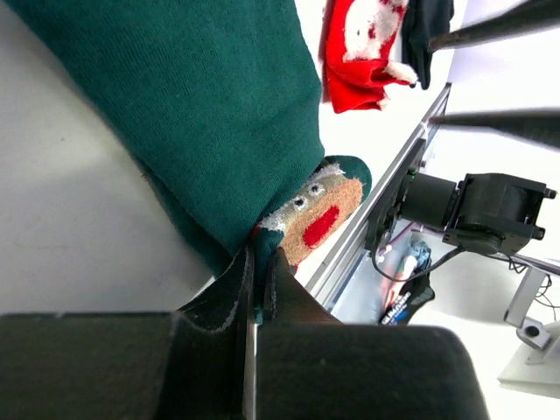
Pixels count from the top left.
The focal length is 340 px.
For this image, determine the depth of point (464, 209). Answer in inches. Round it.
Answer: 15 in.
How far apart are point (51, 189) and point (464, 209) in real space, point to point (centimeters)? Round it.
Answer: 40 cm.
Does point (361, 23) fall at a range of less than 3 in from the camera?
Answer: No.
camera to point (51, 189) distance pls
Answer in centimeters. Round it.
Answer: 8 cm.
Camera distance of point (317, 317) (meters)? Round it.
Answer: 0.08 m.
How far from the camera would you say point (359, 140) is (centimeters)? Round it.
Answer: 26 cm.
